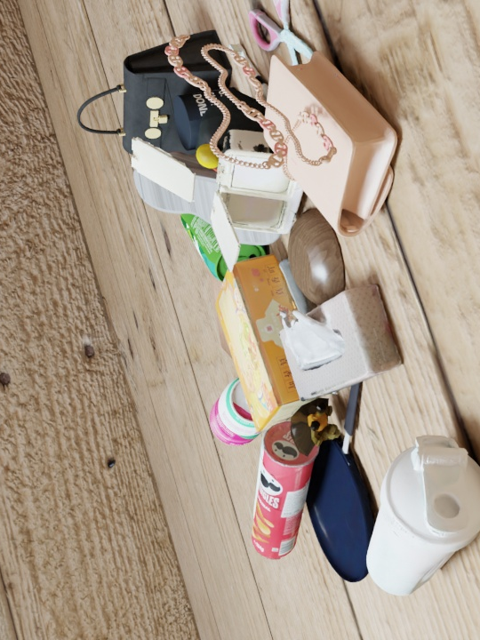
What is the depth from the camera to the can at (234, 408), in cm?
127.7
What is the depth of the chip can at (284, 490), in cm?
112.4
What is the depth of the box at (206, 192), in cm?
89.8
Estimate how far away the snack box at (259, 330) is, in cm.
107.2
